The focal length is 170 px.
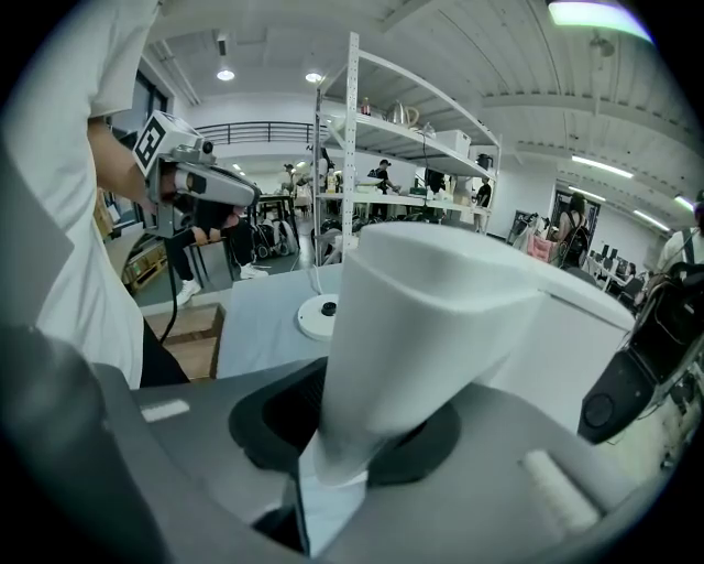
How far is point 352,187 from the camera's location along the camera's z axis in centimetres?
81.1

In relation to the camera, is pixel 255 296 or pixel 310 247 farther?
pixel 310 247

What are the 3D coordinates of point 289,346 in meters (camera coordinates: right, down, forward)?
(-0.115, 0.135, 0.302)

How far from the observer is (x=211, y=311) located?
1168 mm

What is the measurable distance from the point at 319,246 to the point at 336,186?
0.532 metres

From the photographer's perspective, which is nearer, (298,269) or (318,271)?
(318,271)

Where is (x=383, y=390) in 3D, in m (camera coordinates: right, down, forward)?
(0.014, 0.047, 0.060)

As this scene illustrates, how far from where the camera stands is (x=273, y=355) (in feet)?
0.917

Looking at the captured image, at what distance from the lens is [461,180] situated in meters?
1.824

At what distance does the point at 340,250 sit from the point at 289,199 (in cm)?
144.2

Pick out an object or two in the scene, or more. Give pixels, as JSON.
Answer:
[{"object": "handle", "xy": [196, 181]}]

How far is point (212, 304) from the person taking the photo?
4.059 ft

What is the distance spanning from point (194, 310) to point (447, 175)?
336.6 centimetres

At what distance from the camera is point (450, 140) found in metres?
1.016

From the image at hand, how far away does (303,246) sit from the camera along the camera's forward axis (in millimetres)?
2421

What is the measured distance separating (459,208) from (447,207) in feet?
0.687

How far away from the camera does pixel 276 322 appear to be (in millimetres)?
356

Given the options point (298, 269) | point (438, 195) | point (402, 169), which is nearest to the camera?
point (438, 195)
